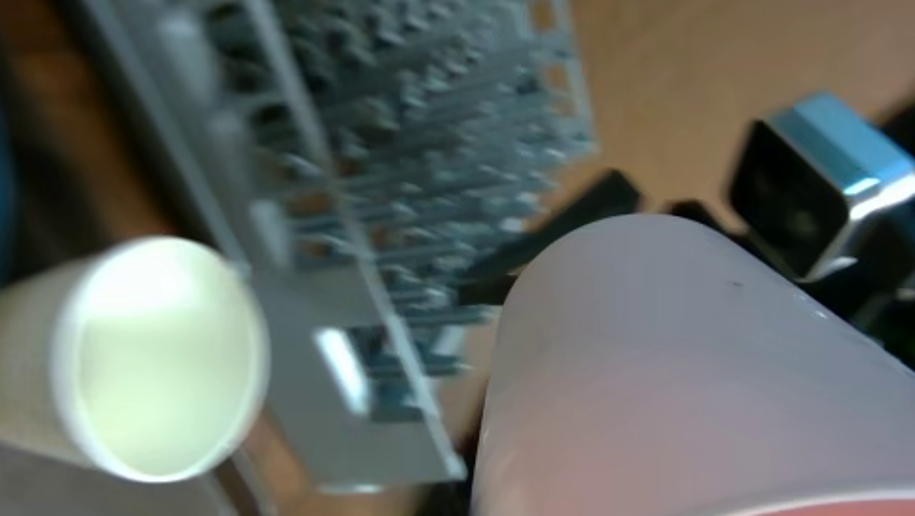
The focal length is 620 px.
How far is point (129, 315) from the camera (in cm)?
18.5
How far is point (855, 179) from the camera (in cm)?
15.8
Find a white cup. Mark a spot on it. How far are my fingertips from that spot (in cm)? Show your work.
Where the fingertips would meet: pixel (458, 515), depth: about 9.5 cm
White cup: pixel (112, 370), depth: about 18.2 cm
Ahead = object depth - fingertip depth = 18.2 - 9.5 = 8.7 cm
Right of the fingertips: about -10.4 cm
Down from the fingertips: about -1.2 cm
Distance = sqrt(ahead^2 + right^2 + down^2) = sqrt(8.7^2 + (-10.4)^2 + (-1.2)^2) = 13.6 cm
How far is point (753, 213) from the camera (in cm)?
19.5
